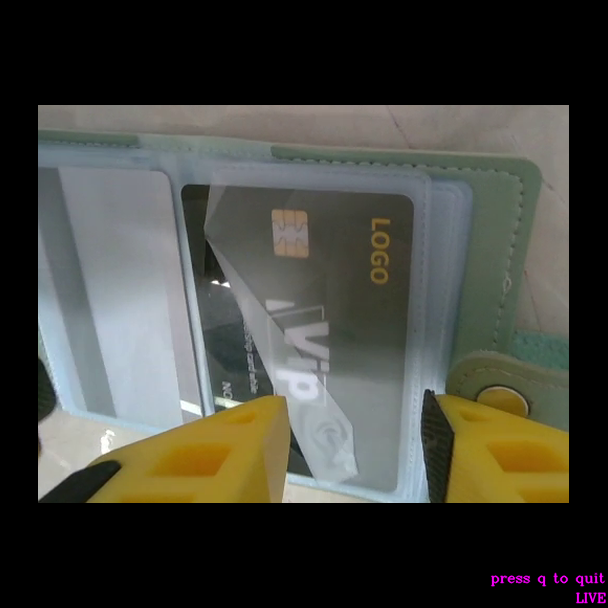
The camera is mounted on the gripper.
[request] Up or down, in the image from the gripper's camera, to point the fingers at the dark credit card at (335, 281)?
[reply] up
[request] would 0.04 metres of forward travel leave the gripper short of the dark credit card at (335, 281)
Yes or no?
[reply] no
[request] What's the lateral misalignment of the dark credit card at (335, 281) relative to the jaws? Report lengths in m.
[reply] left: 0.005 metres
